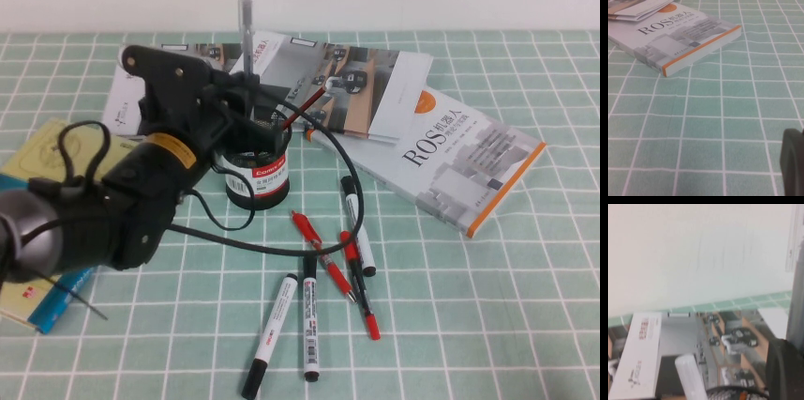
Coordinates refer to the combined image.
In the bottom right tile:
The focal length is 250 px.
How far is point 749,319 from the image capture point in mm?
467

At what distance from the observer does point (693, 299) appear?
0.513 m

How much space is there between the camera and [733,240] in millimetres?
480

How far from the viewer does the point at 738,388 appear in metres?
0.209

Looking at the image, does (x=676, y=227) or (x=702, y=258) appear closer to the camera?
(x=676, y=227)

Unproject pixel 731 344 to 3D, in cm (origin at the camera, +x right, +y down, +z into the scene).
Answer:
(4.1, 6.8, 39.1)

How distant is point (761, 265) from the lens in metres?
0.540

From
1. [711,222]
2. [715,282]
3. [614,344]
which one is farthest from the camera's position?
[715,282]

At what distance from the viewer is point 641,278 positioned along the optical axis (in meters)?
0.445

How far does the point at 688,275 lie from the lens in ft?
1.574

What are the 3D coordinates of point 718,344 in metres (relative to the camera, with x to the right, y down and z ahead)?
(0.020, 0.067, 0.390)

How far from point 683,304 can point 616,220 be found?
0.664 ft

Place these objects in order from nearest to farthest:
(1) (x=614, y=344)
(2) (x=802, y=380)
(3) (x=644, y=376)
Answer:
(2) (x=802, y=380) < (3) (x=644, y=376) < (1) (x=614, y=344)

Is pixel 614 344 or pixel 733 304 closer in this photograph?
pixel 614 344

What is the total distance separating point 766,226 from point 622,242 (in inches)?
10.83

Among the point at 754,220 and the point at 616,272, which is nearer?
the point at 616,272

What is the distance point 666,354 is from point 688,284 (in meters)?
0.172

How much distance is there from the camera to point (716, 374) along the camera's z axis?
0.331m

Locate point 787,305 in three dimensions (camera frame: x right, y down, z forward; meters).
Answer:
(0.179, 0.009, 0.550)

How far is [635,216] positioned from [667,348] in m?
0.213

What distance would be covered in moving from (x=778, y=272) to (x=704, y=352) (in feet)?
0.971

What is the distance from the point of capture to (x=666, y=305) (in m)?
0.493

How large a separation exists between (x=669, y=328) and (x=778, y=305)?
25.9 cm
